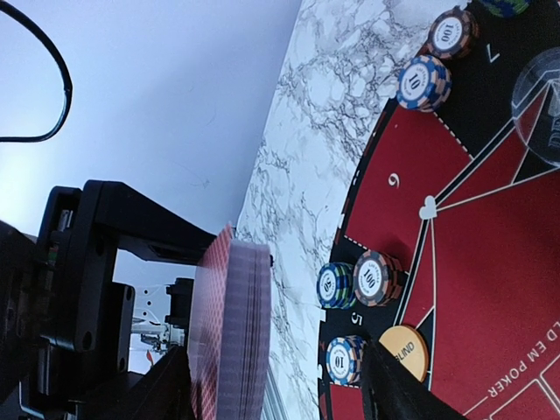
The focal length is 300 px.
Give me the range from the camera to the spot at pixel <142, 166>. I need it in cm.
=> 59.6
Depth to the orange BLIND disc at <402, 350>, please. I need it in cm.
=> 17.3
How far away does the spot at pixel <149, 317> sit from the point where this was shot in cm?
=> 42.5
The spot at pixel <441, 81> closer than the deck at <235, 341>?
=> No
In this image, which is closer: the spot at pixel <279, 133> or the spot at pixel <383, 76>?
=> spot at pixel <383, 76>
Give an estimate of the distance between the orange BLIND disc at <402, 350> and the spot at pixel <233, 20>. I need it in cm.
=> 57.2
